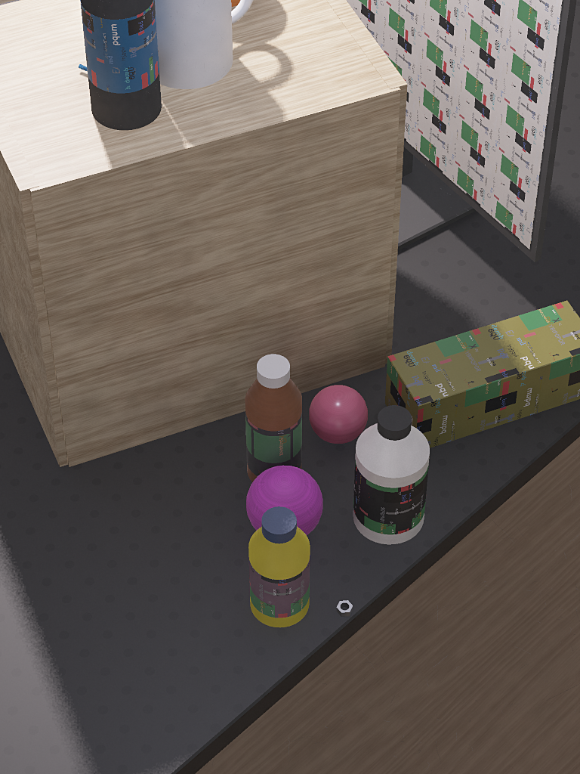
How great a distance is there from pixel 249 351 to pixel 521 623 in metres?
0.980

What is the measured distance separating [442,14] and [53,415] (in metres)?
0.535

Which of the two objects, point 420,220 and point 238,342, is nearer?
point 238,342

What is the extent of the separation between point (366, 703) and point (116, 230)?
111.4cm

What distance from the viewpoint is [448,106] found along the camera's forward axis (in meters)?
1.874

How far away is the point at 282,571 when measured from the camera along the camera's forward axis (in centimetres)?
161.3

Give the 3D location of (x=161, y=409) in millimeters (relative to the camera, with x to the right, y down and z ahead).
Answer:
(-122, 21, 1793)

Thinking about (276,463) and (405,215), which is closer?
(276,463)

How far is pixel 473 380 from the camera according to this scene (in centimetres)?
177.9

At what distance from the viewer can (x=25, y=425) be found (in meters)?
1.833

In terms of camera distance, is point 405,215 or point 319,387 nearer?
point 319,387

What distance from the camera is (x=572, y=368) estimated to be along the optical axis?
181.3 cm

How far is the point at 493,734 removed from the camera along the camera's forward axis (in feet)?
8.209

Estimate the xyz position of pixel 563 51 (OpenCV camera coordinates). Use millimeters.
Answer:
(243, -298, 1673)

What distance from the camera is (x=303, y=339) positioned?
1.805m

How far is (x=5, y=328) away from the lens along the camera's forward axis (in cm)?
186.9

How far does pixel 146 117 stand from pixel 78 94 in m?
0.074
